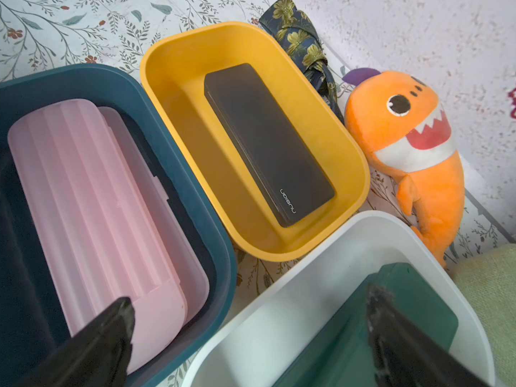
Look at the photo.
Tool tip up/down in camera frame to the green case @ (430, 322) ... Down.
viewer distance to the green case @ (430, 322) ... 0.214 m.
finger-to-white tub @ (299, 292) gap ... 0.171 m.
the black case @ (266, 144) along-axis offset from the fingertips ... 0.200 m.
